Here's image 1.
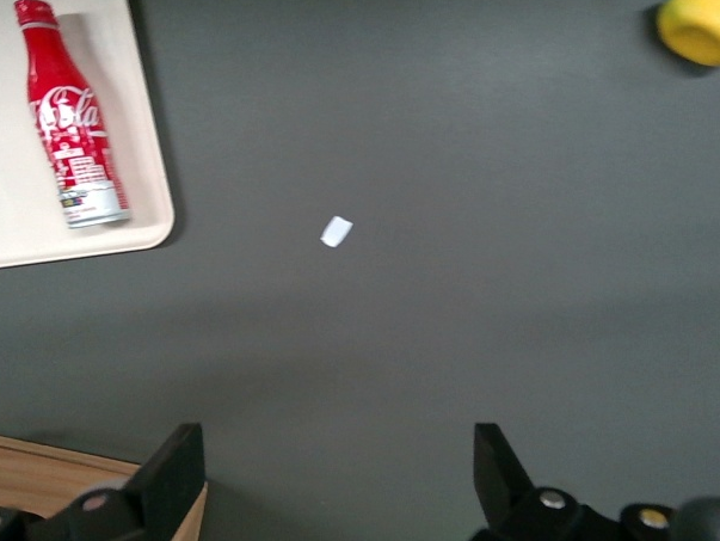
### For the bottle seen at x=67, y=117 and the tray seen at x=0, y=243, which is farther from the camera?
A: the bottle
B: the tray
B: the tray

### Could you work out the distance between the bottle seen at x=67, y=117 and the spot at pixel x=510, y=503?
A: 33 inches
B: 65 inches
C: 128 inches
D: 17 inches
D: 17 inches

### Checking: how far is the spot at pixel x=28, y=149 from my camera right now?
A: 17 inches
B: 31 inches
A: 17 inches

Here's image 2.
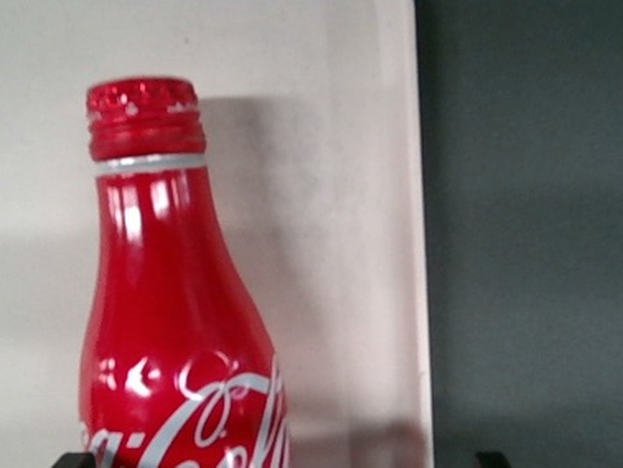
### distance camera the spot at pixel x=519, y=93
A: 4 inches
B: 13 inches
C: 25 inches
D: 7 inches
D: 7 inches

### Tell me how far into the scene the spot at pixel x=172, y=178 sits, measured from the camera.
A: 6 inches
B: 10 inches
A: 6 inches

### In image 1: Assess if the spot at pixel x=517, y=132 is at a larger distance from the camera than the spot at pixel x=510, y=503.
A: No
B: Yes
B: Yes

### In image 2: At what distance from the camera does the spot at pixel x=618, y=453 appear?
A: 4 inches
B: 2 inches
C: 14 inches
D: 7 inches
D: 7 inches

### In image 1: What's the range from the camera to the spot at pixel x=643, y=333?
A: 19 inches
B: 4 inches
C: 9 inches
A: 19 inches

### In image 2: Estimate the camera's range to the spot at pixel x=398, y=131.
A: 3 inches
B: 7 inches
B: 7 inches

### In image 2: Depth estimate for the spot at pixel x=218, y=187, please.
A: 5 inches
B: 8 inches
B: 8 inches

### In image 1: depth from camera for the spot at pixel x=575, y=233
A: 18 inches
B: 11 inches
A: 18 inches

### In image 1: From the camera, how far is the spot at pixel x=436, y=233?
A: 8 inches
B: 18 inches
B: 18 inches

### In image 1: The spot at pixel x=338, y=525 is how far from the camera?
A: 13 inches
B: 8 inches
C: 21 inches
C: 21 inches

